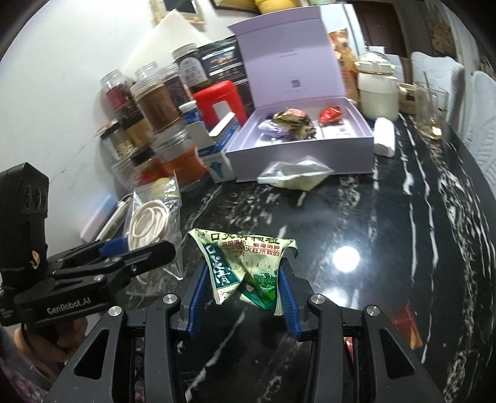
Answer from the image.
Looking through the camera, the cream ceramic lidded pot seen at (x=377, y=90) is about 0.258 m away.
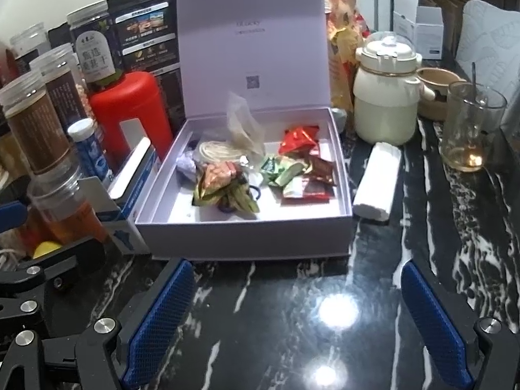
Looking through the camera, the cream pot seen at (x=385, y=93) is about 0.393 m away.
